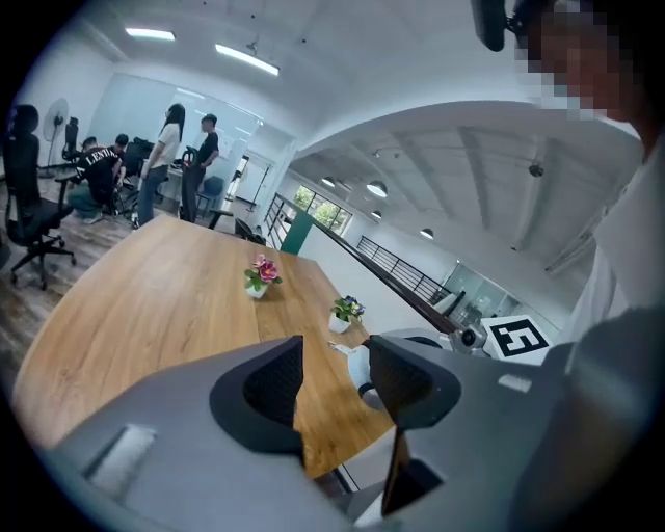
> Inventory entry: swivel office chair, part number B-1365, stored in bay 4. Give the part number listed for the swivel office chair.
B-1365
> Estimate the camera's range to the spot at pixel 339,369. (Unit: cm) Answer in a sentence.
Its depth is about 41.0 cm.
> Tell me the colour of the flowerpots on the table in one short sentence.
The flowerpots are white.
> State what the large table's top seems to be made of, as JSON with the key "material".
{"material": "wood"}
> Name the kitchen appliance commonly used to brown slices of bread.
A toaster
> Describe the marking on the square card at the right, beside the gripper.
A black-and-white square fiducial marker
